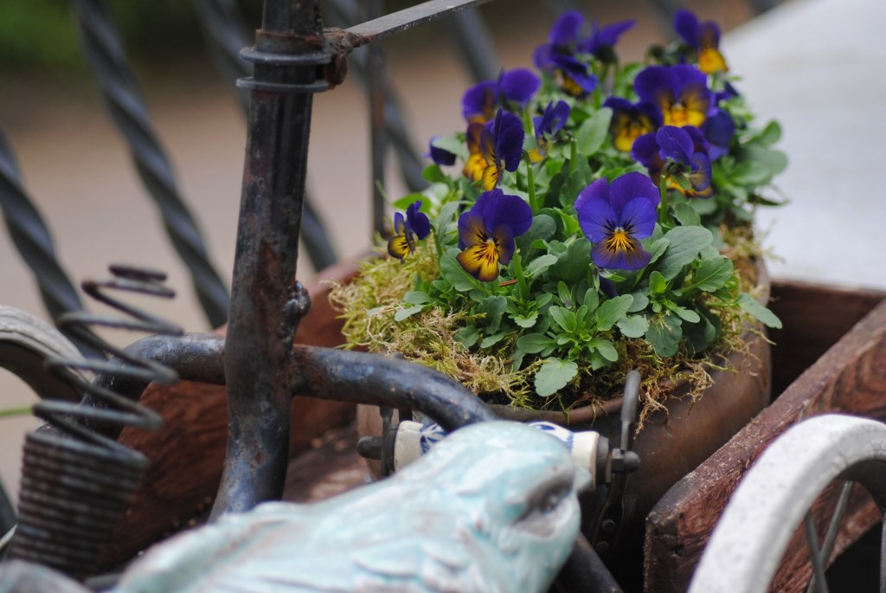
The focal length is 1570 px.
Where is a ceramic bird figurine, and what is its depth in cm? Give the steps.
Position in the image: (398, 527)
Opposite edges: (118, 584), (586, 485)
Apparent span = √((586 - 118)² + (584 - 485)²) = 478 px
True span ≈ 16.0 cm
Distance from the camera = focal length × true span / apparent span = 1570 × 16.0 / 478 = 52.6 cm
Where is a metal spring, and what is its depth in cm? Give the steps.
Position in the image: (86, 439)
Opposite edges: (51, 566), (137, 268)
Apparent span = √((137 - 51)² + (566 - 268)²) = 310 px
True span ≈ 10.9 cm
Distance from the camera = focal length × true span / apparent span = 1570 × 10.9 / 310 = 55.2 cm
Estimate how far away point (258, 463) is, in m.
0.62
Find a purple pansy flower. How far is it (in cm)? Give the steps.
Position in the image: (619, 220)
Opposite edges: (615, 267), (623, 175)
Apparent span = √((623 - 615)² + (267 - 175)²) = 92 px
True span ≈ 4.0 cm
Distance from the camera = focal length × true span / apparent span = 1570 × 4.0 / 92 = 68.3 cm
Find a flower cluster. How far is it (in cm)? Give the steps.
Position in the image: (590, 213)
Opposite edges: (406, 355), (739, 92)
Apparent span = √((739 - 406)² + (355 - 92)²) = 424 px
True span ≈ 19.6 cm
Distance from the camera = focal length × true span / apparent span = 1570 × 19.6 / 424 = 72.6 cm
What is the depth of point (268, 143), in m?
0.61
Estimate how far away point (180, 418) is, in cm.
84.0
